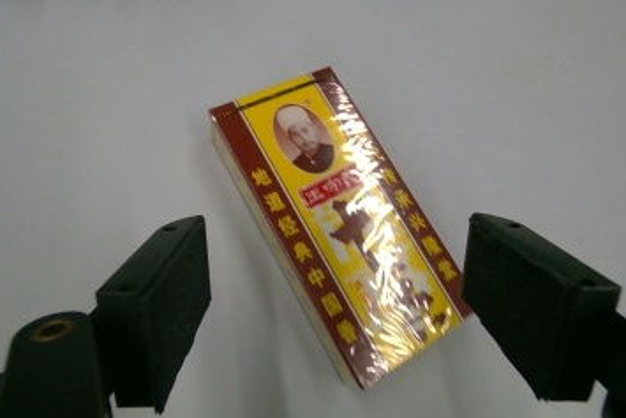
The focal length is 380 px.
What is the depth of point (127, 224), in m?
0.16
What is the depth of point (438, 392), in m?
0.16
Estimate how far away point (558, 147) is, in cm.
21.6
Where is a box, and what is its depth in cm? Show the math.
Position in the image: (365, 260)
Endpoints: (271, 88), (416, 353)
Size in the image = sqrt((416 - 271)**2 + (353 - 88)**2) = 302 px
Actual size ~ 12.0 cm
Distance from the camera = focal length * actual size / size in the image = 380 * 12.0 / 302 = 15.1 cm
